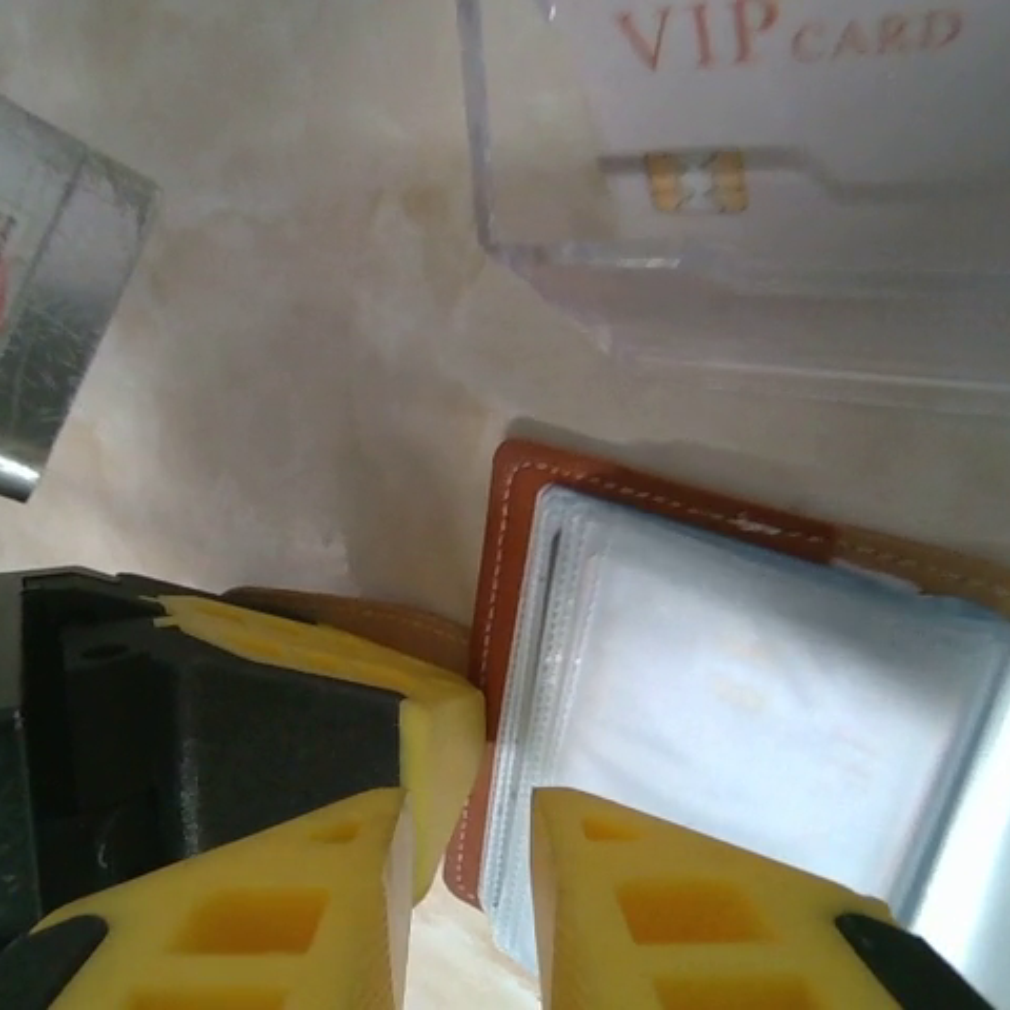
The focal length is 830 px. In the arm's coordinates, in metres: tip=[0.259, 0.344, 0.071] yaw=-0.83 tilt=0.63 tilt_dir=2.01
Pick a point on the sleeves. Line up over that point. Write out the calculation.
Sleeves: pixel (741, 695)
Spot straight below the gripper: (643, 668)
Error right in the picture ~ 0.016 m
Error up in the picture ~ -0.001 m
Picture right, in the arm's axes = (cos(yaw), sin(yaw)) = (cos(-0.83), sin(-0.83)) = (0.675, -0.738)
Picture up, in the arm's axes = (-sin(yaw), cos(yaw)) = (0.738, 0.675)
Move = error right * picture right + error up * picture up = 0.016 * (0.675, -0.738) + (-0.001) * (0.738, 0.675) = (0.010, -0.012) m
Goal = tip + move = (0.259, 0.344) + (0.010, -0.012) = (0.269, 0.332) m
Distance to move = sqrt(0.010**2 + (-0.012)**2) = 0.016 m
Lined up to begin with (within 0.02 m)? 0.016 < 0.02, so yes
